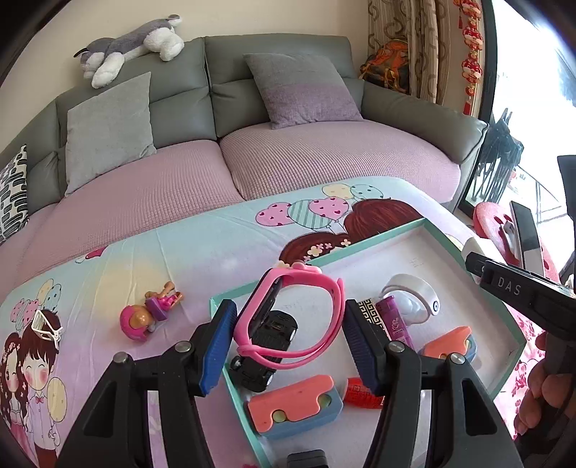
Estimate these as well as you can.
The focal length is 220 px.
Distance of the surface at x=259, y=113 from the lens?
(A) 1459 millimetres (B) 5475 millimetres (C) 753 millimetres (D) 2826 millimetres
C
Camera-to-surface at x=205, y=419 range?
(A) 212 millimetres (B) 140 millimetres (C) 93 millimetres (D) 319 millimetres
B
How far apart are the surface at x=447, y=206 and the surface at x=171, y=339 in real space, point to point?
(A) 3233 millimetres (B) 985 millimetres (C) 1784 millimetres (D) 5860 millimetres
B
